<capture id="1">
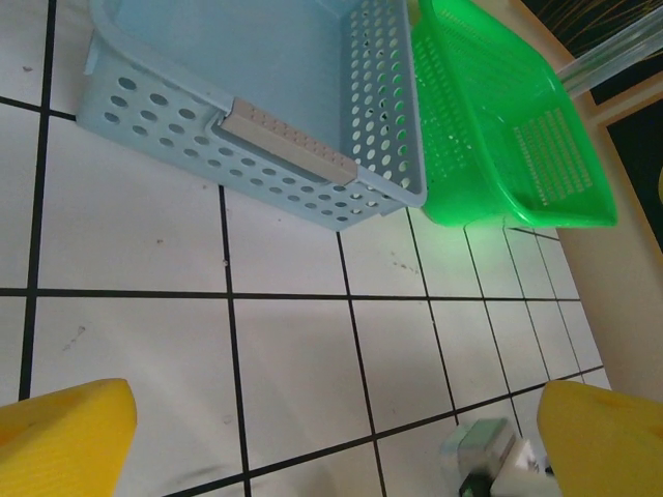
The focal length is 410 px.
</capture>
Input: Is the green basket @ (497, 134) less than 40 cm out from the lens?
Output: No.
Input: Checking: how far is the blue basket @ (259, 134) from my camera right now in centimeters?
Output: I'd estimate 20.1 cm.
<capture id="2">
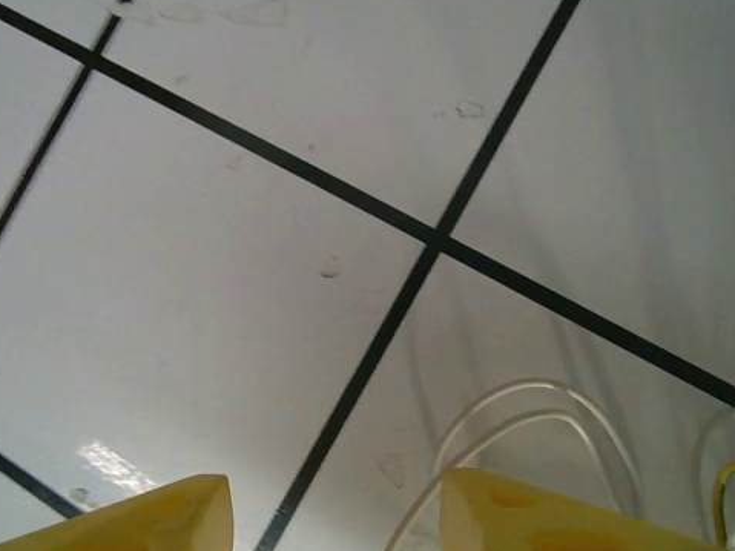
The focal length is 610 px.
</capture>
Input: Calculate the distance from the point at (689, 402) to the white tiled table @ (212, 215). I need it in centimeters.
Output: Just about 11.4 cm.
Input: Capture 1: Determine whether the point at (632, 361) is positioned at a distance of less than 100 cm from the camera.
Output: Yes.
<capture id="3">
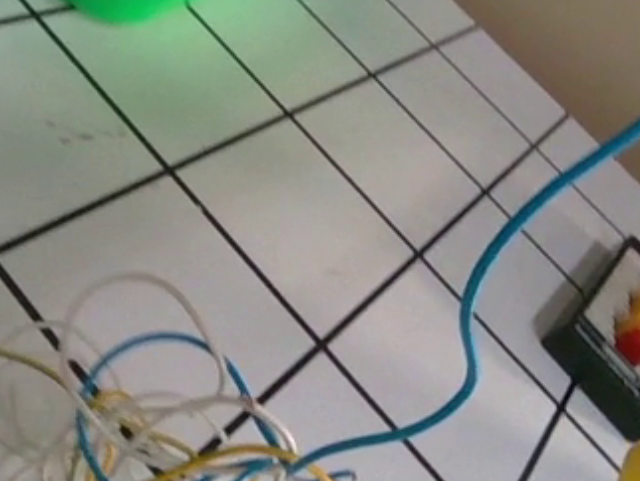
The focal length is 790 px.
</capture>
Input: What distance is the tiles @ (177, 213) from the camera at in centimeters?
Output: About 32.9 cm from the camera.
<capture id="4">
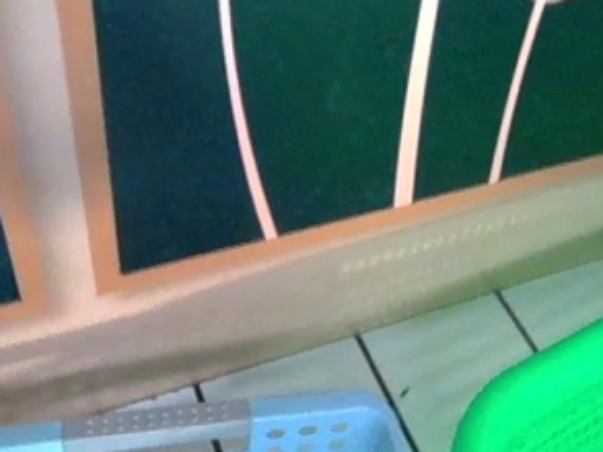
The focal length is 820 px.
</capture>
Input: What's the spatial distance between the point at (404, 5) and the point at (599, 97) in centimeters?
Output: Estimated: 15.3 cm.
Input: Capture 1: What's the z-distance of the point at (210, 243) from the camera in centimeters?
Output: It's about 25.3 cm away.
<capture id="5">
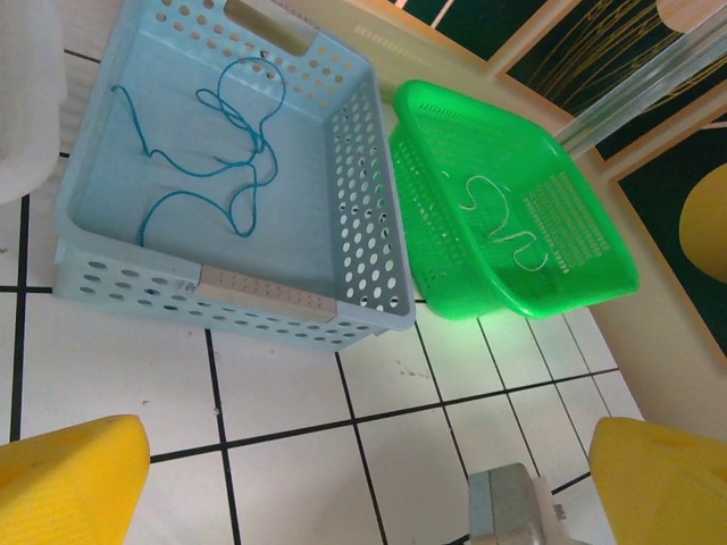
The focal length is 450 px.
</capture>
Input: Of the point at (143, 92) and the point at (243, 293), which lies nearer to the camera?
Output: The point at (243, 293) is closest.
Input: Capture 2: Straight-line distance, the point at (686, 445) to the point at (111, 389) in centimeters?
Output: They're about 13.0 cm apart.
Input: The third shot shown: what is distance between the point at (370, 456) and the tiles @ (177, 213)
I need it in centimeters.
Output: They're about 12.4 cm apart.
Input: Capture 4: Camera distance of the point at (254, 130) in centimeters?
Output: About 33.6 cm.
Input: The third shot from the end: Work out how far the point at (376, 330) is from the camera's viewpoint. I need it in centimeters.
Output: Somewhere near 36.2 cm.
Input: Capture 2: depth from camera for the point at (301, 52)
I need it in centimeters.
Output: The point at (301, 52) sits about 14.7 cm away.
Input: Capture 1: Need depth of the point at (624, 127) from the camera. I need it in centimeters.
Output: I'd say 67.1 cm.
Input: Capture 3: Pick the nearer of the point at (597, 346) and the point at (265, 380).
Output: Pretty sure it's the point at (265, 380).
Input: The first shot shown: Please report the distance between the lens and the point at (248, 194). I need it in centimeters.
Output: 27.9 cm or so.
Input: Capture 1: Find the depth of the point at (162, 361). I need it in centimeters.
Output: 21.2 cm.
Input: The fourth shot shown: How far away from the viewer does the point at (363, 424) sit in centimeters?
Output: Maybe 37.9 cm.
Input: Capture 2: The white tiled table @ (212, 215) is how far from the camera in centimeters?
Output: Maybe 14.5 cm.
